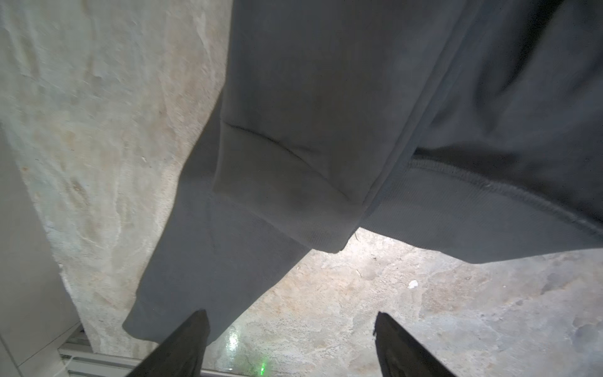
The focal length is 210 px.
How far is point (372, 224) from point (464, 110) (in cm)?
8.7

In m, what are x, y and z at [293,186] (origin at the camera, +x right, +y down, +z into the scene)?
(-0.001, -0.008, 0.152)

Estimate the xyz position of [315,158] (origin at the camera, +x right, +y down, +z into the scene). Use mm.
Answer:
(15, -25, 145)

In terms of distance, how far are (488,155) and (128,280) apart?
1.152 feet

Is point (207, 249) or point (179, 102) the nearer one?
point (179, 102)

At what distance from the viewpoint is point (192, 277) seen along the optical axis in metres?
0.218

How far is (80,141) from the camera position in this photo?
204mm

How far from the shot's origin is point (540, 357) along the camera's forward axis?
18.3 centimetres

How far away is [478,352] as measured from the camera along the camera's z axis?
0.192 metres

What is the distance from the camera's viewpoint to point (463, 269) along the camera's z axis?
17.4 cm

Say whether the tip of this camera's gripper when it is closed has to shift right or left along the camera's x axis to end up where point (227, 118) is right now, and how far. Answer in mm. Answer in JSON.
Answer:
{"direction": "left", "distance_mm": 47}

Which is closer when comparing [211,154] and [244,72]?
[244,72]

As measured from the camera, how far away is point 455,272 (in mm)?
175

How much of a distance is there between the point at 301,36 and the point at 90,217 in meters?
0.270

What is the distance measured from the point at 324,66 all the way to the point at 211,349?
0.298 metres

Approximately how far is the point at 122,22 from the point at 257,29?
0.124 metres

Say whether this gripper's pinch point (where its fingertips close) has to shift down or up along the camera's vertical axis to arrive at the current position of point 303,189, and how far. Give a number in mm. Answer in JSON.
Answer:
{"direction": "up", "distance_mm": 56}

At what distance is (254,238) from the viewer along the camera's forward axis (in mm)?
195

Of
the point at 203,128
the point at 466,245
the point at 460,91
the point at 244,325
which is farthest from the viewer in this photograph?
the point at 244,325

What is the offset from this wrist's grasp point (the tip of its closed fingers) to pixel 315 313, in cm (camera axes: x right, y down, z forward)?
(2.2, 5.8, 11.8)

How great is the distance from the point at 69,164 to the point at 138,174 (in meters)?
0.079

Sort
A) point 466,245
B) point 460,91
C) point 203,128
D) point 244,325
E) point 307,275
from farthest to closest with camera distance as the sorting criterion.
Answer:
point 244,325
point 307,275
point 203,128
point 466,245
point 460,91

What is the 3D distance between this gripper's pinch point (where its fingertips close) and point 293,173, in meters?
0.088

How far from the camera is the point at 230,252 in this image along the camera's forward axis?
205mm

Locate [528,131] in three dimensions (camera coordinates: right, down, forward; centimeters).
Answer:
(13.3, -3.5, 11.9)

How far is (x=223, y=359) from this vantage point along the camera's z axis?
0.254 meters

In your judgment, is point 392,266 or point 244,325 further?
point 244,325
